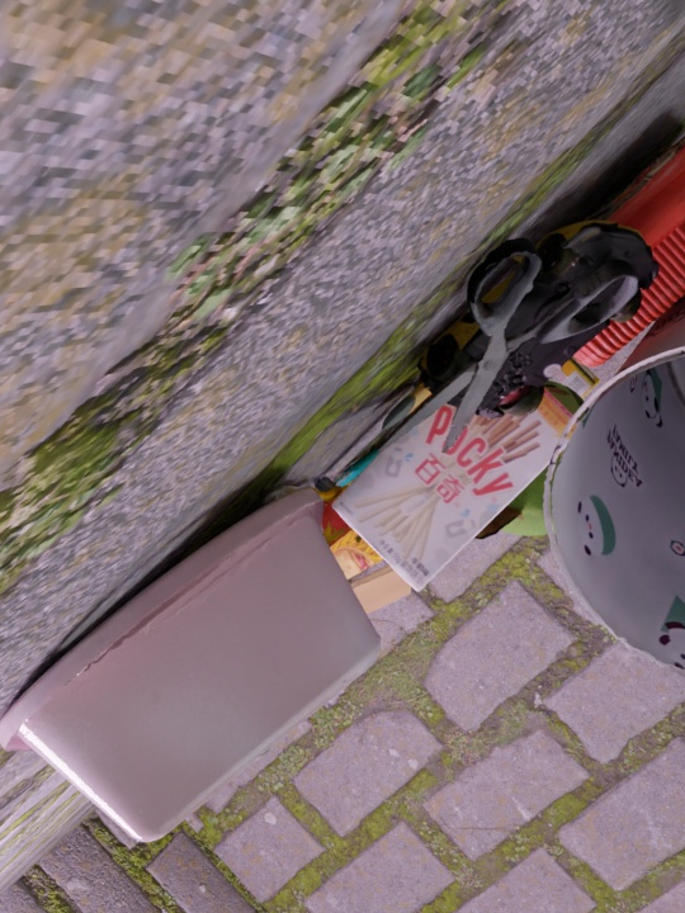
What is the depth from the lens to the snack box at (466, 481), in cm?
77.0
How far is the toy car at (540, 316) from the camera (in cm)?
65.1
